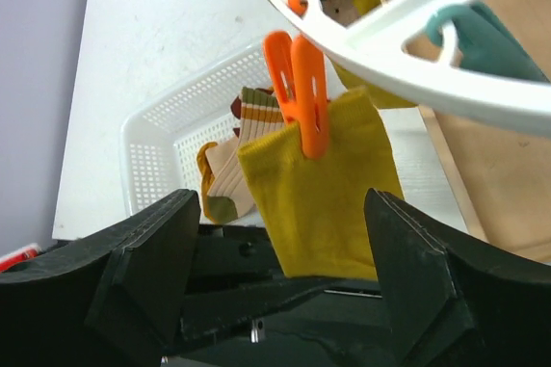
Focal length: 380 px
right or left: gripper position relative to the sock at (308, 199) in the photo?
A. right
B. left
B
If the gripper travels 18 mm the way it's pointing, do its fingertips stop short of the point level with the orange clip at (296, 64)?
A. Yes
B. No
A
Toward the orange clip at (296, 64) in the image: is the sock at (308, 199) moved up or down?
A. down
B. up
B
